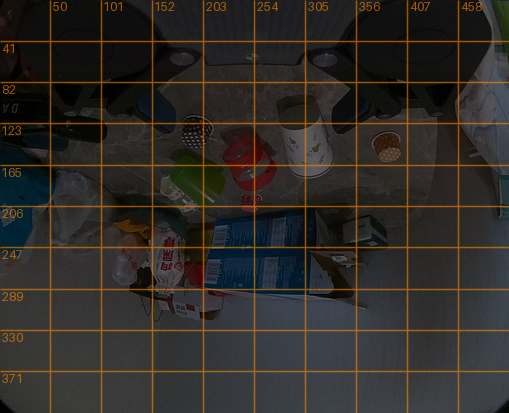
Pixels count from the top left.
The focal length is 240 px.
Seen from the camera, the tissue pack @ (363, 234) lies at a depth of 57.4 cm.
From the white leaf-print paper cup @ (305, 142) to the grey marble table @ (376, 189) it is 27.4 cm.
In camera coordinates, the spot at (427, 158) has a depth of 34.4 cm.
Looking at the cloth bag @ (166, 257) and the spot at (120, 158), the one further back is the cloth bag @ (166, 257).
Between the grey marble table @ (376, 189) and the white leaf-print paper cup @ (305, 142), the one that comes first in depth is the white leaf-print paper cup.
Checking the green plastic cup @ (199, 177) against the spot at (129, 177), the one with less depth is the green plastic cup @ (199, 177).
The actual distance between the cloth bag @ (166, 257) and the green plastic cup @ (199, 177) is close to 31.3 cm.
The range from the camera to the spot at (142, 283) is 95.5 cm.
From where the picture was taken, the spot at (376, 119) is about 29.0 cm away.
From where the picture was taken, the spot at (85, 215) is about 55.6 cm away.
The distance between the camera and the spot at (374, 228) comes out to 57.7 cm.
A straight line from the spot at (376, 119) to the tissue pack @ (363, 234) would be 36.1 cm long.
